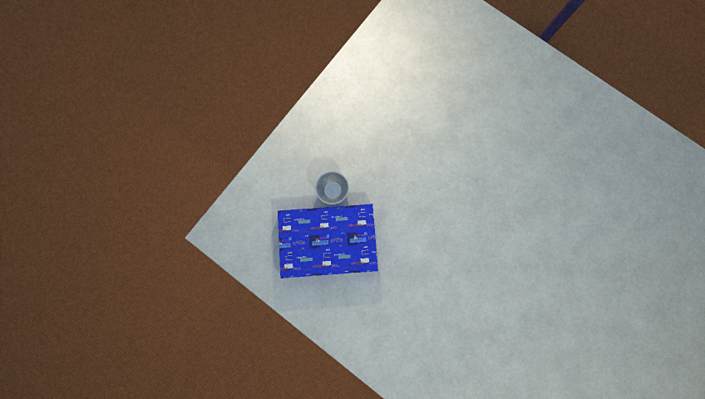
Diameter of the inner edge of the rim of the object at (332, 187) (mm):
81 mm
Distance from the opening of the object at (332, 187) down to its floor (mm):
38 mm
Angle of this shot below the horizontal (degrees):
82°
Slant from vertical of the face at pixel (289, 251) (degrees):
90°
